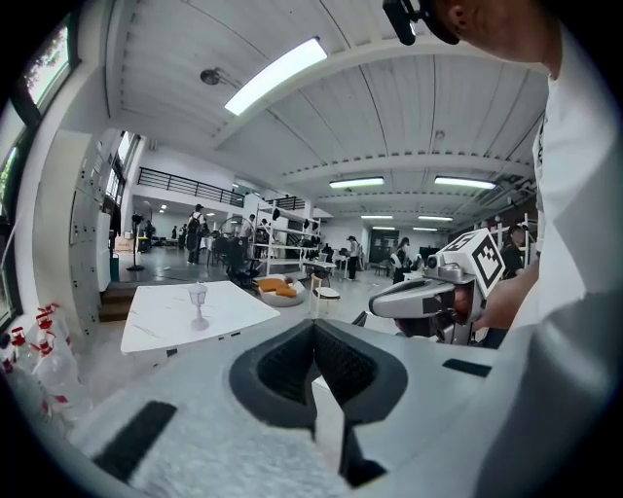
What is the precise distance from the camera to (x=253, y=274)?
2.786 m

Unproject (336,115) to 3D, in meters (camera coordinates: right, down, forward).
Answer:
(0.351, -1.806, 1.565)

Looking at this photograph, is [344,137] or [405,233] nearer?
[344,137]

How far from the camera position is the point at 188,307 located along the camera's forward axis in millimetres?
592

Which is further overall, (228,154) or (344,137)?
(228,154)

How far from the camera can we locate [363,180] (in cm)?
275.5

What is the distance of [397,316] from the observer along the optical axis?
15.5cm

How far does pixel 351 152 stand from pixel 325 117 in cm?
94.9

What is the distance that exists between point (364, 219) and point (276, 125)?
4203 millimetres

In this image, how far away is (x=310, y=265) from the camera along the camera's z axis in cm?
367.3

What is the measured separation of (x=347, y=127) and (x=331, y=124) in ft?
0.793

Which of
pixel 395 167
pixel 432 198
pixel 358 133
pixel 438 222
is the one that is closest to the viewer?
pixel 358 133

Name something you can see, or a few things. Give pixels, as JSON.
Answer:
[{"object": "table", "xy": [164, 305]}]

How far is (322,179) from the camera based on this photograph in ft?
11.771

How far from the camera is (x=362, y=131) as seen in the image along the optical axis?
71.37 inches

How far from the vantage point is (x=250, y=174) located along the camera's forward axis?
10.015 feet

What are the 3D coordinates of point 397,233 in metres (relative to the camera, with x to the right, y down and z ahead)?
(3.329, -0.568, 5.123)

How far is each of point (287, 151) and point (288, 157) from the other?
196 millimetres
